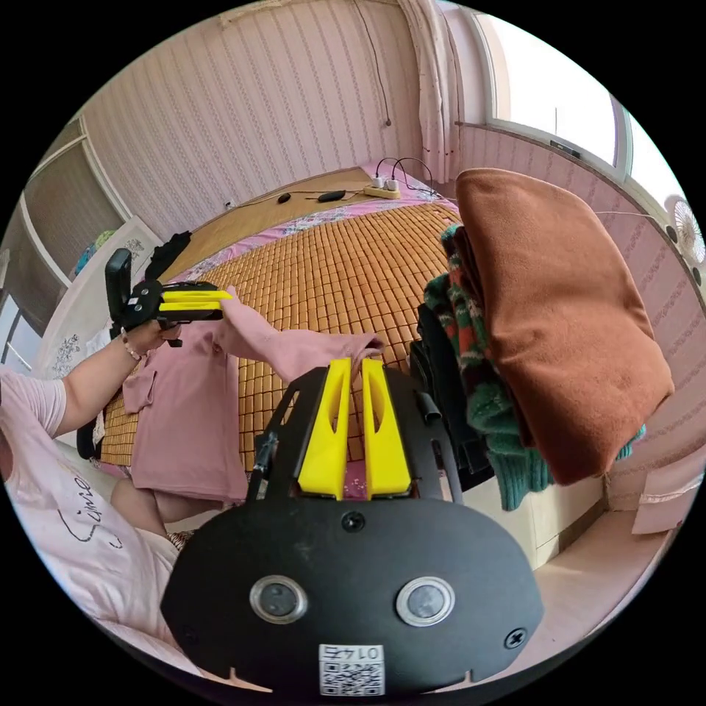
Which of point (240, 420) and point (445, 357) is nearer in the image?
point (445, 357)

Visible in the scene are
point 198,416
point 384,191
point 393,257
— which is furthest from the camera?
point 384,191

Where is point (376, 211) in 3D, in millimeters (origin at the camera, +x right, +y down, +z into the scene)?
(95, -648, 761)

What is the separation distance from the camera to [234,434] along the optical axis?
1.288ft

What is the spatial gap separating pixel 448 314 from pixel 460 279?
0.224ft

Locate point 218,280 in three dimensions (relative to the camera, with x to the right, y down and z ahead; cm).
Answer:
(-57.5, -33.7, 72.8)

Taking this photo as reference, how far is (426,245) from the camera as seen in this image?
1.910ft

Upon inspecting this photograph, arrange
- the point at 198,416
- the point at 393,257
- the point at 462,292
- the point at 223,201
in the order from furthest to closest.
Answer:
the point at 223,201
the point at 393,257
the point at 198,416
the point at 462,292

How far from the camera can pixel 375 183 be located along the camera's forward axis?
81.0 centimetres

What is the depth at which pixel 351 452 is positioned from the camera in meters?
0.343

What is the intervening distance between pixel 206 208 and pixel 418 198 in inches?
72.45

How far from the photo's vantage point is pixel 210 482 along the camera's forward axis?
1.157 ft

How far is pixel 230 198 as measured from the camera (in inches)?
51.17

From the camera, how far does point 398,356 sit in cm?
41.6

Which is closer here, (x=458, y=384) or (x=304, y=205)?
(x=458, y=384)

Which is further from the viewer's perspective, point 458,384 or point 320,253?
point 320,253

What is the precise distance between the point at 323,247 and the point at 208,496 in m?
0.826

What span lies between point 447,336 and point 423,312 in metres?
0.066

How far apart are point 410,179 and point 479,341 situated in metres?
1.305

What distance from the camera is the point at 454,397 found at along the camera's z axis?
22.9 centimetres

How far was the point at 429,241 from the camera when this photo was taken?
0.590 m

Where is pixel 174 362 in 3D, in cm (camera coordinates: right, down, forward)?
(-61.0, 0.9, 54.4)

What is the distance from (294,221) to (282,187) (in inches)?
37.01
